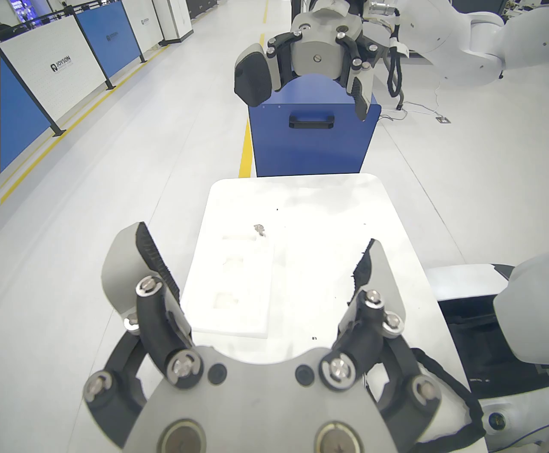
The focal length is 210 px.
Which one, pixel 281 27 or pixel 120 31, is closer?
pixel 120 31

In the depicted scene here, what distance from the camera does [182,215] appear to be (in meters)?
1.514

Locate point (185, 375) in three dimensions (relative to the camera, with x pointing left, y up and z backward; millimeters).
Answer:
(21, -40, -55)

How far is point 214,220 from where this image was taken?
1.983 feet

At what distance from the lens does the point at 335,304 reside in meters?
0.467

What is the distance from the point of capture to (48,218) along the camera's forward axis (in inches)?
63.61

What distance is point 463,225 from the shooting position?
4.183 ft

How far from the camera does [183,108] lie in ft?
8.432

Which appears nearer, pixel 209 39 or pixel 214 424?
pixel 214 424

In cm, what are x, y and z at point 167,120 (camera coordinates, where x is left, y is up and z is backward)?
(114.4, 133.0, -241.8)

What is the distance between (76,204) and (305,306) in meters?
2.114

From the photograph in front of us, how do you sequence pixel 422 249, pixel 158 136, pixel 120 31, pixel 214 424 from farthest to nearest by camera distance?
pixel 120 31 > pixel 158 136 > pixel 422 249 > pixel 214 424

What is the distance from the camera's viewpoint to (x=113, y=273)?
83mm

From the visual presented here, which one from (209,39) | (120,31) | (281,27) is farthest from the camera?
(209,39)

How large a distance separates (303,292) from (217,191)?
458 mm

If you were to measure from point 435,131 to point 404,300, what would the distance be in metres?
2.340

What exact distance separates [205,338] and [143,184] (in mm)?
1727

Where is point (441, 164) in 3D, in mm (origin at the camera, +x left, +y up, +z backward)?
(-1512, 564, -1646)

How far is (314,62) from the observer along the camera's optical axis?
0.215 meters

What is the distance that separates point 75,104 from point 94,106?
253 mm

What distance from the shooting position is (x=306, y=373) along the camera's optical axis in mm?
58

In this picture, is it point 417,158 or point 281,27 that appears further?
point 281,27

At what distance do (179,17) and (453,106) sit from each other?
6145mm
